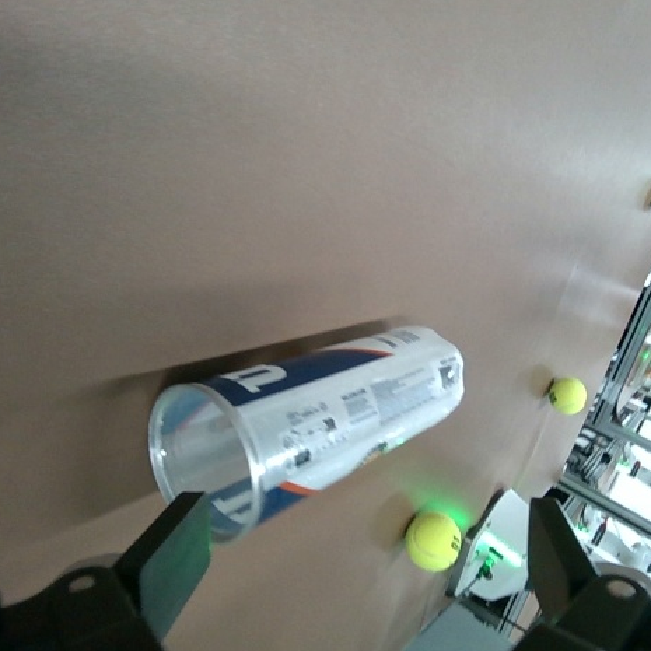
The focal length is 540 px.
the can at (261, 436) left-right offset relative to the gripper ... 0.055 meters left
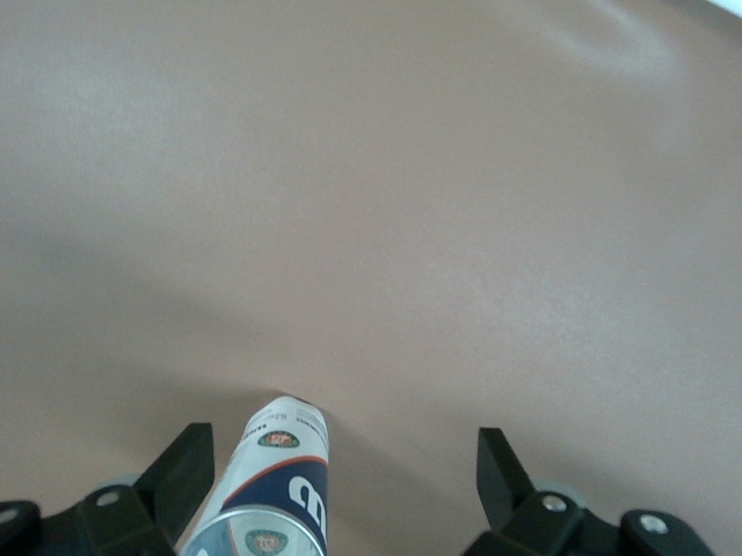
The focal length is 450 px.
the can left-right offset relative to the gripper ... 0.043 meters left
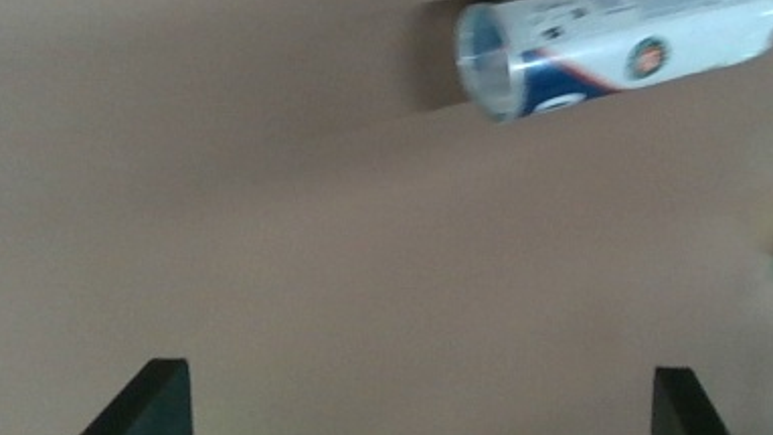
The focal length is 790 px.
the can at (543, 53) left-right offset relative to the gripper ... 0.051 meters right
